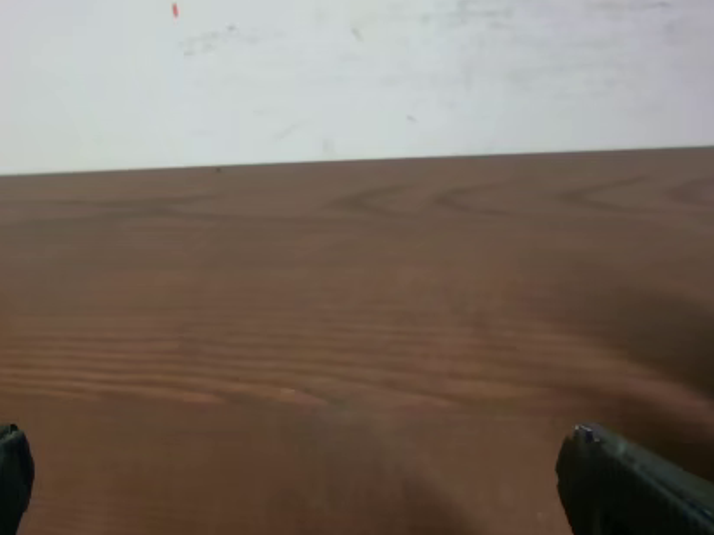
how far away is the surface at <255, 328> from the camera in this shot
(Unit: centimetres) Maybe 37.8 cm.
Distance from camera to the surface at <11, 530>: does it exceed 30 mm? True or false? true
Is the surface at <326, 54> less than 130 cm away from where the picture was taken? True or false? true
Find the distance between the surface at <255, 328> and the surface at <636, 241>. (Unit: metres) 0.298 m
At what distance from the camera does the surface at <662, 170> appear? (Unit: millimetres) Maybe 551 mm.
